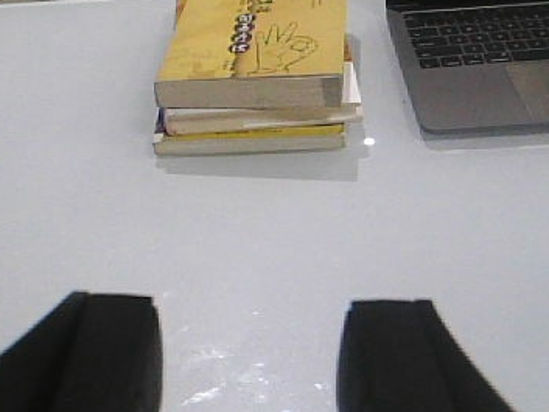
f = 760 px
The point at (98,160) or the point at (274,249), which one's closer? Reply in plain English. The point at (274,249) is in front.
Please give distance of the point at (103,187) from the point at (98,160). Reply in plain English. That's roughly 3.5 cm.
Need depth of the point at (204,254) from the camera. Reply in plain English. 52.2 cm.
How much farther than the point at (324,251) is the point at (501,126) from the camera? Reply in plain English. I'd say 8.2 cm.
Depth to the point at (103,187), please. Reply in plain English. About 58.3 cm from the camera.
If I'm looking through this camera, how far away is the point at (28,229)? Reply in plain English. 55.0 cm.
